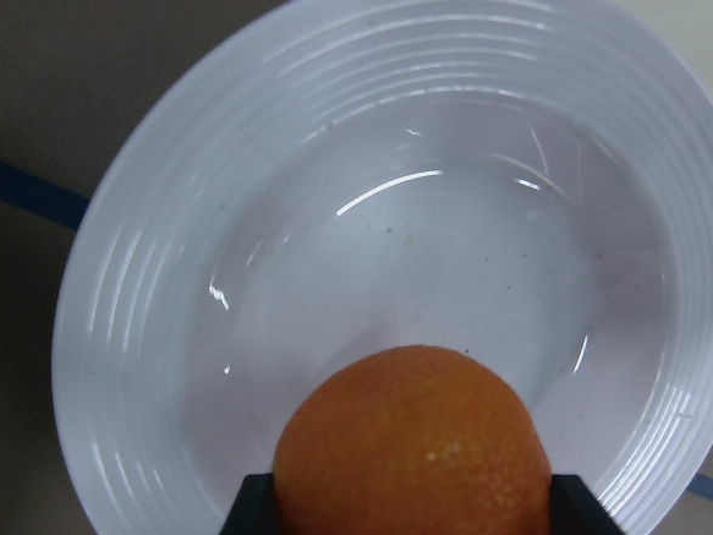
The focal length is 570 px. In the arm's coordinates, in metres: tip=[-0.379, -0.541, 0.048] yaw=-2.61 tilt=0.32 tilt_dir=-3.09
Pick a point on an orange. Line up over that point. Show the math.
Orange: pixel (413, 470)
Going straight down, the gripper lands at: (408, 499)
Error right in the picture ≈ -0.005 m
Error up in the picture ≈ 0.021 m
Picture right, in the arm's axes = (cos(yaw), sin(yaw)) = (cos(-2.61), sin(-2.61)) = (-0.862, -0.507)
Picture up, in the arm's axes = (-sin(yaw), cos(yaw)) = (0.507, -0.862)
Move = error right * picture right + error up * picture up = -0.005 * (-0.862, -0.507) + 0.021 * (0.507, -0.862) = (0.015, -0.016) m
Target = tip + move = (-0.379, -0.541) + (0.015, -0.016) = (-0.364, -0.557) m
Length of the move = sqrt(0.015^2 + (-0.016)^2) = 0.022 m
Already lined up (within 0.02 m)? 0.022 >= 0.02, so no
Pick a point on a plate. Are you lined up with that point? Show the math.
Plate: pixel (503, 183)
Going straight down, the gripper lands at: (408, 499)
Error right in the picture ≈ 0.046 m
Error up in the picture ≈ 0.084 m
Picture right, in the arm's axes = (cos(yaw), sin(yaw)) = (cos(-2.61), sin(-2.61)) = (-0.862, -0.507)
Picture up, in the arm's axes = (-sin(yaw), cos(yaw)) = (0.507, -0.862)
Move = error right * picture right + error up * picture up = 0.046 * (-0.862, -0.507) + 0.084 * (0.507, -0.862) = (0.003, -0.096) m
Target = tip + move = (-0.379, -0.541) + (0.003, -0.096) = (-0.376, -0.637) m
Length of the move = sqrt(0.003^2 + (-0.096)^2) = 0.096 m
Lined up (within 0.02 m)? 0.096 >= 0.02, so no
